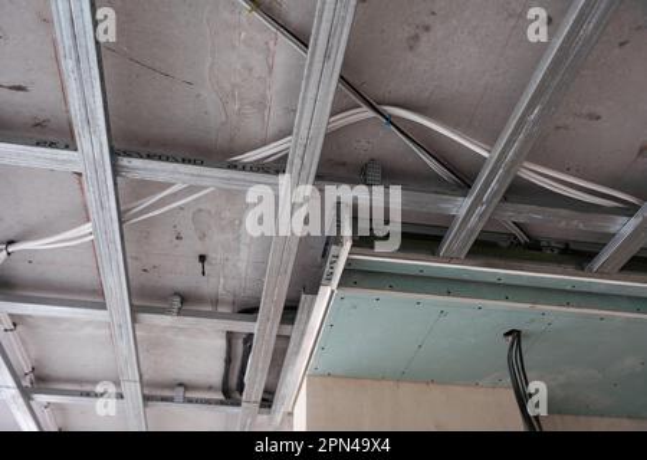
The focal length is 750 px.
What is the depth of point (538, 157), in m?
1.809
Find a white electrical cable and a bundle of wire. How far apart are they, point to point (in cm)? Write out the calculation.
White electrical cable: at (463, 141), depth ≈ 170.2 cm
Bundle of wire: at (521, 380), depth ≈ 202.2 cm
Gap in the image plane ≈ 64.1 cm
Depth gap = 202.2 - 170.2 = 32.0 cm
Distance = sqrt(gap in the image plane^2 + depth gap^2) = sqrt(64.1^2 + 32.0^2) = 71.6 cm
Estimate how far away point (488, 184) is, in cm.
170.9
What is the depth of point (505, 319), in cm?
199.5
